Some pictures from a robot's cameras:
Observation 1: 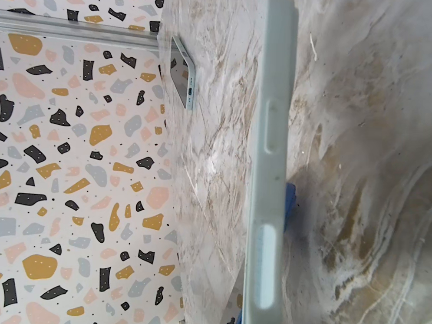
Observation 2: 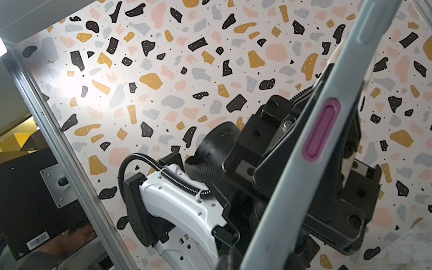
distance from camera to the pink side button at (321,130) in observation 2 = 9.2 cm
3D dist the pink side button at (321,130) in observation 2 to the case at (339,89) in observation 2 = 1.4 cm
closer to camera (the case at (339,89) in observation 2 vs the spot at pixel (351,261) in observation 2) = The case at (339,89) in observation 2
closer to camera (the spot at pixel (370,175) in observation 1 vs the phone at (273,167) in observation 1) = The phone at (273,167) in observation 1
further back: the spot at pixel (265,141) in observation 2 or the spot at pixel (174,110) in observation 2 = The spot at pixel (174,110) in observation 2
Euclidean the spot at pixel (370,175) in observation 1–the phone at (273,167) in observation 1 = 8.4 cm
